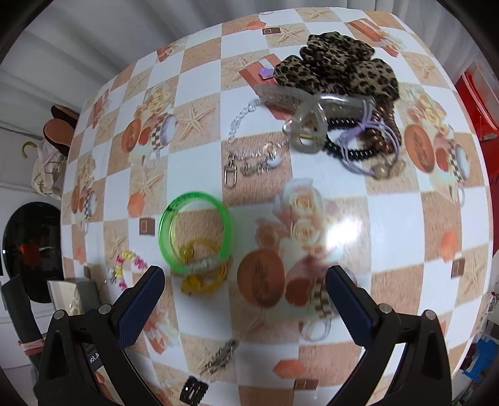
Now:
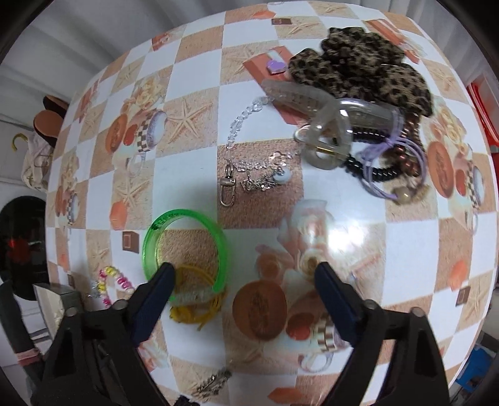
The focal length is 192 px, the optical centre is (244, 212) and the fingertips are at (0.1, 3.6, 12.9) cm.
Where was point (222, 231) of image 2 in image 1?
[227, 209]
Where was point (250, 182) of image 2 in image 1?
[248, 168]
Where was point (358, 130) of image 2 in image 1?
[336, 119]
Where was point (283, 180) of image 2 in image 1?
[274, 164]
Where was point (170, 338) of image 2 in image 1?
[181, 313]
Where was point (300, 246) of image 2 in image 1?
[292, 217]
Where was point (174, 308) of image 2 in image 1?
[186, 279]
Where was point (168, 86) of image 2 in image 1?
[176, 93]
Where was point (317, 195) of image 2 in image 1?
[305, 175]
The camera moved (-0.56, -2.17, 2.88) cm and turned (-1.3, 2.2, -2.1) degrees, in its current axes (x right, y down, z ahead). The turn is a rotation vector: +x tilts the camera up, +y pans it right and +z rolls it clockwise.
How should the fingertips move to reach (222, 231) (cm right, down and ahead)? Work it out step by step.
In image 1: (227, 209)
Lens distortion: small
With the camera's turn undone = (227, 209) rotated by (1.3, -2.2, 2.1) degrees = (220, 204)
Disparity in y = 204 - 231 = -27 px
Pixels from centre = 204 - 212 = -8 px
Depth = (focal length * move down - pixels from centre * move ahead) / disparity = (192 * (-2.17) - (-8) * 2.88) / (-27) = (-416.64 - (-23.04)) / (-27) = -393.6 / (-27) = 14.6 cm
Right of the camera = (x - centre x) * depth / focal length = (222 - 244) * 14.6 / 192 = -1.7 cm
Down from the camera = (y - centre y) * depth / focal length = (231 - 212) * 14.6 / 192 = 1.4 cm
Offset = (right, down, depth) - fingertips = (-1.7, 1.4, 14.6) - (0.1, 3.6, 12.9) = (-1.8, -2.2, 1.7) cm
Would closing now pinch that exact spot? no
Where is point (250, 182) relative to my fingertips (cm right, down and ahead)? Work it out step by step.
In image 1: (248, 168)
Lens distortion: small
With the camera's turn undone = (248, 168) rotated by (1.3, -2.2, 2.1) degrees = (242, 163)
Disparity in y = 163 - 182 = -19 px
Pixels from centre = 163 - 212 = -49 px
Depth = (focal length * move down - pixels from centre * move ahead) / disparity = (192 * (-2.17) - (-49) * 2.88) / (-19) = (-416.64 - (-141.12)) / (-19) = -275.52 / (-19) = 14.5 cm
Right of the camera = (x - centre x) * depth / focal length = (250 - 244) * 14.5 / 192 = 0.5 cm
Down from the camera = (y - centre y) * depth / focal length = (182 - 212) * 14.5 / 192 = -2.3 cm
Offset = (right, down, depth) - fingertips = (0.5, -2.3, 14.5) - (0.1, 3.6, 12.9) = (0.4, -5.9, 1.6) cm
Would closing now pinch that exact spot? no
